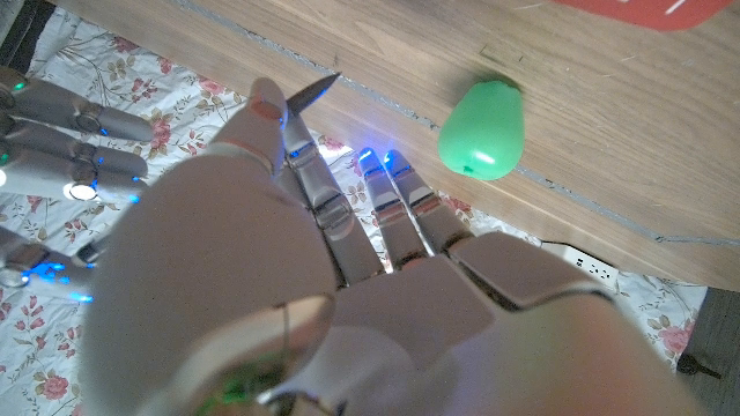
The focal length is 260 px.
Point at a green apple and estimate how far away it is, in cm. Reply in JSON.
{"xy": [483, 130], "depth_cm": 20.3}
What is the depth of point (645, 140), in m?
0.211
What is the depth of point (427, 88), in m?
0.270
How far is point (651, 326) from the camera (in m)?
0.573
